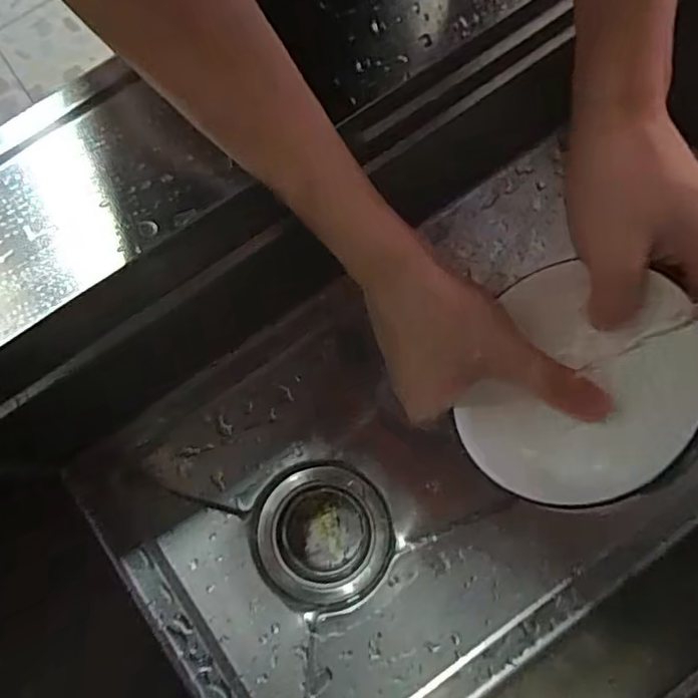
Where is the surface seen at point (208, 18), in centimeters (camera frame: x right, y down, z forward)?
(-6.4, -15.0, 27.8)

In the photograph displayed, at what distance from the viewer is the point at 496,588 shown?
484 millimetres

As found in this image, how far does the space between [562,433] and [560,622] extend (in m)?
0.216

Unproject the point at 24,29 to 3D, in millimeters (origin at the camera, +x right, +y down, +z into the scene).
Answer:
(-678, -667, 1280)

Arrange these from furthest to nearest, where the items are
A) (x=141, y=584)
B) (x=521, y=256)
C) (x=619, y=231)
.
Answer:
(x=521, y=256), (x=141, y=584), (x=619, y=231)

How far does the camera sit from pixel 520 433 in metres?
0.327

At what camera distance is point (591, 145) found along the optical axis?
275mm

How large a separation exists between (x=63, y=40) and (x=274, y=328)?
3.639ft

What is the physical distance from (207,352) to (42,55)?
3.571 ft

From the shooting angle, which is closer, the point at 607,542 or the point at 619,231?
the point at 619,231

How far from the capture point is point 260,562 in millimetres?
501

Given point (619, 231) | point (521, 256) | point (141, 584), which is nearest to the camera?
point (619, 231)

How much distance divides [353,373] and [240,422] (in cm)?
10.4

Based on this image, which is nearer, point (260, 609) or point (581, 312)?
point (581, 312)

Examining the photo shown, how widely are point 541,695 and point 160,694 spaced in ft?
1.023

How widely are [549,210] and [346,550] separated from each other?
35.1 cm

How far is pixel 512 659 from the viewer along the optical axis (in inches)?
18.28

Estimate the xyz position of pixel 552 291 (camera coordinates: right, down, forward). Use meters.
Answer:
(0.115, -0.033, 0.348)

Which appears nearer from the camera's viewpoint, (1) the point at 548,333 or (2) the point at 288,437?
(1) the point at 548,333

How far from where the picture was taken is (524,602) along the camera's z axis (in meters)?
0.479

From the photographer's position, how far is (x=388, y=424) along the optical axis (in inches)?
20.49

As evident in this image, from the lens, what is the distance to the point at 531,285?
1.153 ft

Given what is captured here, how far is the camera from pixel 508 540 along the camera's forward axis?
0.496 meters
